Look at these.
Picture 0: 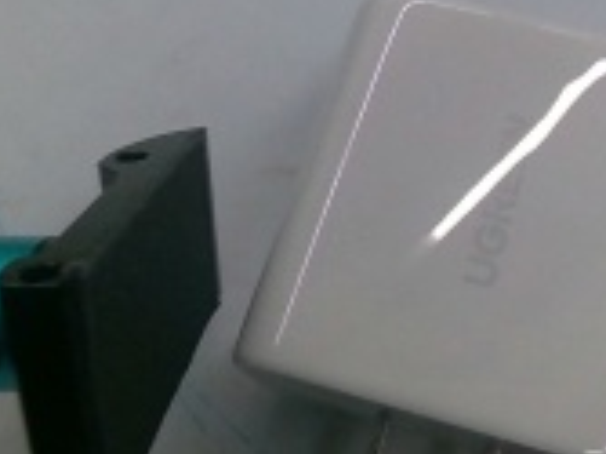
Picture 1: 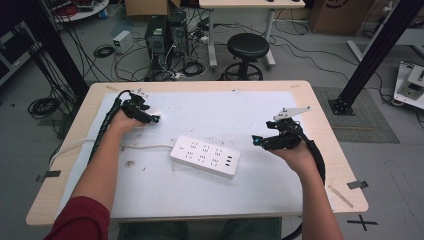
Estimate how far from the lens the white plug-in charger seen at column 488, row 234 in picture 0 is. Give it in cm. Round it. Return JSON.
{"answer_cm": 8}
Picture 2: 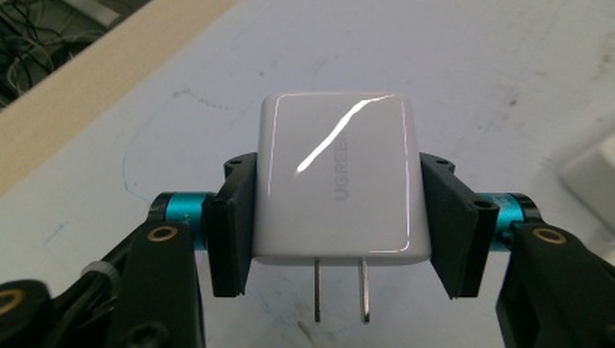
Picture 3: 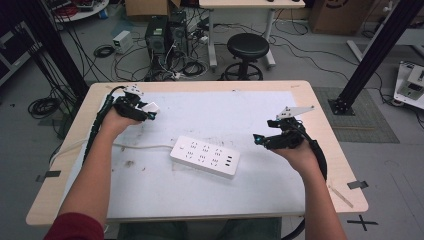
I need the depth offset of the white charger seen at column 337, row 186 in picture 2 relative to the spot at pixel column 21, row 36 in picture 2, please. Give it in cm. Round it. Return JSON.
{"answer_cm": -112}
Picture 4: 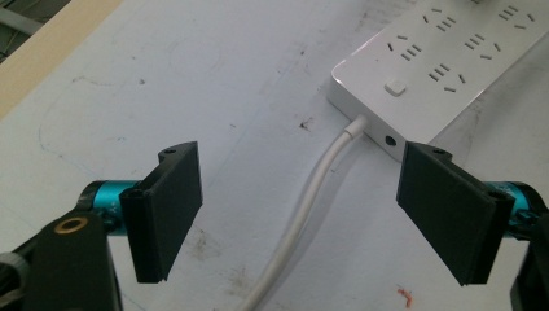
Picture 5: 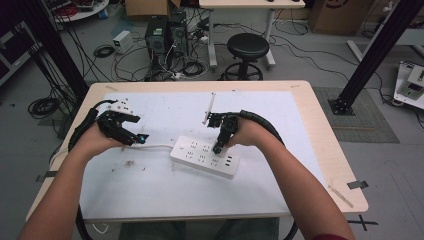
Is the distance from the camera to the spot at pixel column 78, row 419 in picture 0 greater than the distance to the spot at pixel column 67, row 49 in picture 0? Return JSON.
{"answer": false}
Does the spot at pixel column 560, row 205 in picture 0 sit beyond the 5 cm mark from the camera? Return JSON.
{"answer": true}
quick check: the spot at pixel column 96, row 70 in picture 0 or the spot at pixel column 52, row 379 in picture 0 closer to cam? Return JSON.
{"answer": "spot at pixel column 52, row 379 in picture 0"}
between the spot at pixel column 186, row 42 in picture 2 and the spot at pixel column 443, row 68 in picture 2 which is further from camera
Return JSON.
{"answer": "spot at pixel column 186, row 42 in picture 2"}
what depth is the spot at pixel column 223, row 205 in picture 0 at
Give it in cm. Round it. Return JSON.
{"answer_cm": 12}
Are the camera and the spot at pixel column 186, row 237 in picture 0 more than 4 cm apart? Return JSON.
{"answer": true}
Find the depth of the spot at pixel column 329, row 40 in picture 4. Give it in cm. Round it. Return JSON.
{"answer_cm": 26}
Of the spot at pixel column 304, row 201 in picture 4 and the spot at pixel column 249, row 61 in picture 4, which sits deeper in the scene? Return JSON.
{"answer": "spot at pixel column 249, row 61 in picture 4"}
